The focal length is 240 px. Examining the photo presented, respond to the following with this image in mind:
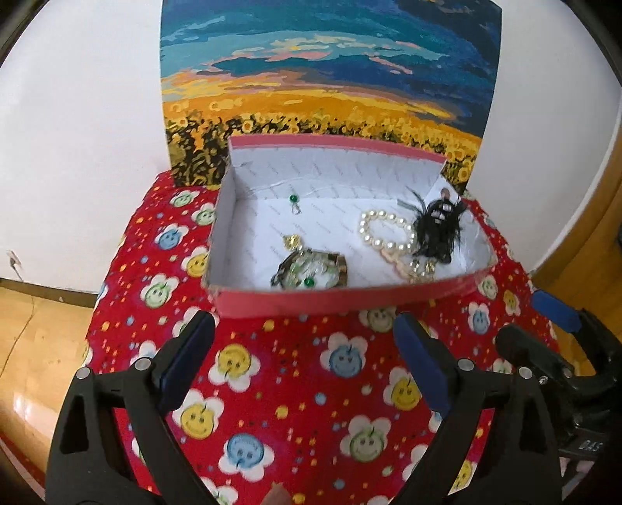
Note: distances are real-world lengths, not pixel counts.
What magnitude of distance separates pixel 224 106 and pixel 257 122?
1.96 inches

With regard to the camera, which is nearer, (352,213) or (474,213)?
(352,213)

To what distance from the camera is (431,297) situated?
0.21 metres

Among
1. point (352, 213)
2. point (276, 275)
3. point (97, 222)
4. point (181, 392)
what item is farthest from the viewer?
point (97, 222)

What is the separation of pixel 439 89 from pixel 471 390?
36.9 cm

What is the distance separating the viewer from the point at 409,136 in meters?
0.30

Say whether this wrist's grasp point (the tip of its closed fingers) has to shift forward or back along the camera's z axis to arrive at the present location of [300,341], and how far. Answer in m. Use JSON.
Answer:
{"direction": "forward", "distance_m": 0.057}

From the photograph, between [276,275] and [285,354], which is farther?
[276,275]

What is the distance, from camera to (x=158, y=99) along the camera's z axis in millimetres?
262

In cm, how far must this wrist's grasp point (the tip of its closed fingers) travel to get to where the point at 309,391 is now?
8.0

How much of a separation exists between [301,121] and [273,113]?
0.124ft

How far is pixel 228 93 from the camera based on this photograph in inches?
9.59

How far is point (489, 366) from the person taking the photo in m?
0.17

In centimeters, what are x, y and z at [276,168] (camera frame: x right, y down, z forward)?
(-3.2, -9.6, 27.3)

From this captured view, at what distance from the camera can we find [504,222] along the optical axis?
52.0 centimetres

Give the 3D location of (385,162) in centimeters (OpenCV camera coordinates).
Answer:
(10.3, -10.7, 27.4)

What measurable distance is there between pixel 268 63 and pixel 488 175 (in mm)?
498

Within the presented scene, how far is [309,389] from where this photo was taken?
0.16m

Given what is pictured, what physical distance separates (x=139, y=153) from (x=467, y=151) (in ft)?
1.85

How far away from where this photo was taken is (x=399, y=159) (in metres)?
0.27

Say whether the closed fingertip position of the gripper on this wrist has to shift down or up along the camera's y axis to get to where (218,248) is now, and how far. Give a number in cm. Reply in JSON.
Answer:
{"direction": "up", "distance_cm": 3.6}

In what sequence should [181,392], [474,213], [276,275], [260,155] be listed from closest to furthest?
[181,392] < [276,275] < [260,155] < [474,213]

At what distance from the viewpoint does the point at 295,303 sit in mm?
176

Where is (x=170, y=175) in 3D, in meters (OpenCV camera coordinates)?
(-0.221, -0.122, 0.340)

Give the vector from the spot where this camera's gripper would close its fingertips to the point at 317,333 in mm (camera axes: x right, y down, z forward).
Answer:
(12, 37, 63)

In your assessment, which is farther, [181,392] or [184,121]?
[184,121]

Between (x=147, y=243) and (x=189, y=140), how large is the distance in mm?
149
